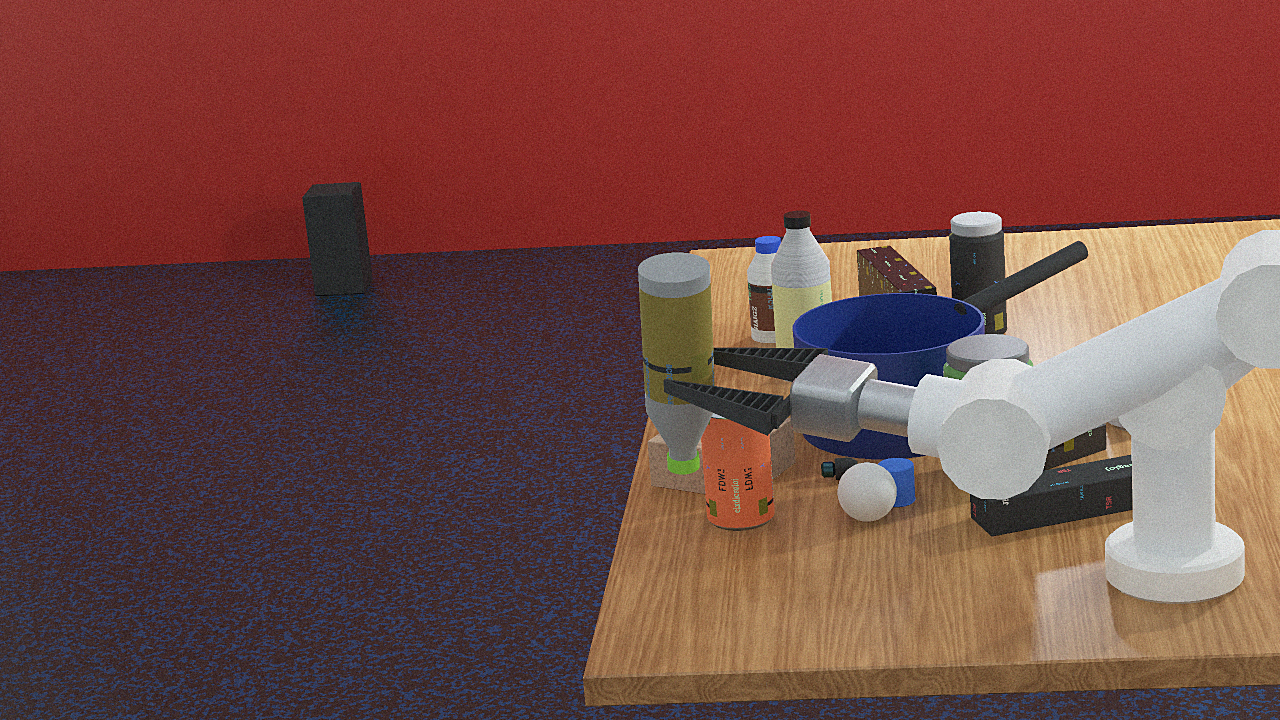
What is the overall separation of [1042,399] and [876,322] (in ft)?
1.97

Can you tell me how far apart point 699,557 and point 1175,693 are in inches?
46.84

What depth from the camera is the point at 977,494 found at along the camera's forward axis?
2.08m

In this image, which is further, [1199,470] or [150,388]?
[150,388]

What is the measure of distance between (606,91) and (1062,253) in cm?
281.7

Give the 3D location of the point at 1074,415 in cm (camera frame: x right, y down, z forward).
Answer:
(36.7, 4.7, 206.9)

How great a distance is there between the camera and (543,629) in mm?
3619

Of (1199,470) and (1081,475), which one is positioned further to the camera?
(1081,475)

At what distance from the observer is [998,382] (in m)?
2.08

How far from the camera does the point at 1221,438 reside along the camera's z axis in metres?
2.49

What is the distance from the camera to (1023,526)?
90.81 inches

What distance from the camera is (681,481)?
8.097ft

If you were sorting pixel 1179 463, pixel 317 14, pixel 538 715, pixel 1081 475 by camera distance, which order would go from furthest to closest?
1. pixel 317 14
2. pixel 538 715
3. pixel 1081 475
4. pixel 1179 463

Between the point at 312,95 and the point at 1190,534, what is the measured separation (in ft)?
11.88

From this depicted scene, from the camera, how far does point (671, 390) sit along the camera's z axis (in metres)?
2.20

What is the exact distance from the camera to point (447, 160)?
5.48 meters

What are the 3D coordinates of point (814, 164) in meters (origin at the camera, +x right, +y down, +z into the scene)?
(0.384, -0.430, 5.380)

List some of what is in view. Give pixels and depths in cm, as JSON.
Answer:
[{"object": "jar", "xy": [978, 262], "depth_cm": 278.8}, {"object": "plug", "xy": [837, 467], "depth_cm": 245.3}]
